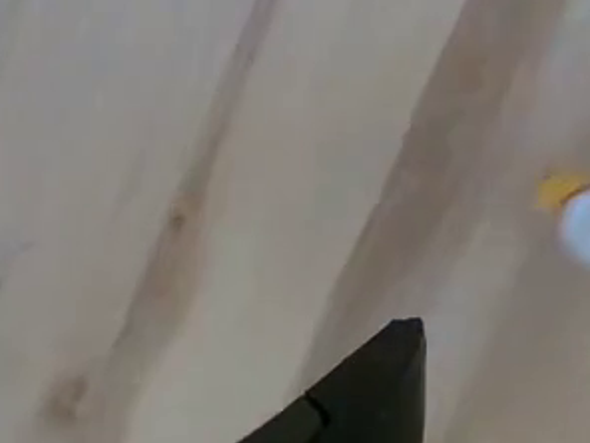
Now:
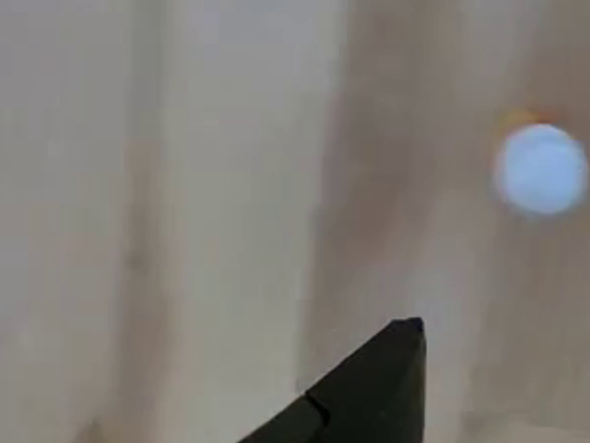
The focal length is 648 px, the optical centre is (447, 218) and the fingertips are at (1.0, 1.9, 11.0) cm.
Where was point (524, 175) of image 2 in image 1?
out of view
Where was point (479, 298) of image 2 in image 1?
[492, 316]
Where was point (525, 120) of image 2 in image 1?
out of view
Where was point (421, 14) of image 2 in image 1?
[508, 67]
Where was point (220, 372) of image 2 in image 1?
[233, 342]
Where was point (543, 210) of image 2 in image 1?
out of view
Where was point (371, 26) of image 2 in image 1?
[462, 66]
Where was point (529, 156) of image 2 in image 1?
out of view
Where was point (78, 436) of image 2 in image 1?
[59, 389]
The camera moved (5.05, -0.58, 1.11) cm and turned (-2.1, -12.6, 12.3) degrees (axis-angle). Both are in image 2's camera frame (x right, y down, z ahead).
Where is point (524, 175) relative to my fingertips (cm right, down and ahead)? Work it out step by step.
In image 1: out of view, so can't triangulate
Depth ≈ 12.6 cm
Right of the camera = (x - centre x) * depth / focal length = (524 - 447) * 12.6 / 648 = 1.5 cm
Down from the camera = (y - centre y) * depth / focal length = (175 - 218) * 12.6 / 648 = -0.8 cm
From the fingertips = (right, down, depth) - fingertips = (1.5, -0.8, 12.6) - (1.0, 1.9, 11.0) = (0.5, -2.7, 1.6) cm
If I closed now, would that point be between the fingertips? no
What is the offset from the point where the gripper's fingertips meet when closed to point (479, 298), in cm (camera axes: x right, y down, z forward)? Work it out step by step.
In image 1: (492, 316)
Lens distortion: small
Corrected for the turn = (492, 316) rotated by (2.1, 12.6, -12.3) degrees = (657, 268)
Disparity in x = 657 - 479 = 178 px
Pixels from centre = 657 - 447 = 210 px
Depth = (focal length * move right - pixels from centre * move ahead) / disparity = (648 * 5.05 - 210 * 1.11) / 178 = (3272.4 - 233.1) / 178 = 3039.3 / 178 = 17.1 cm
Right of the camera = (x - centre x) * depth / focal length = (479 - 447) * 17.1 / 648 = 0.8 cm
Down from the camera = (y - centre y) * depth / focal length = (298 - 218) * 17.1 / 648 = 2.1 cm
From the fingertips = (right, down, depth) - fingertips = (0.8, 2.1, 17.1) - (1.0, 1.9, 11.0) = (-0.2, 0.2, 6.1) cm
If I closed now, would that point be between the fingertips? no
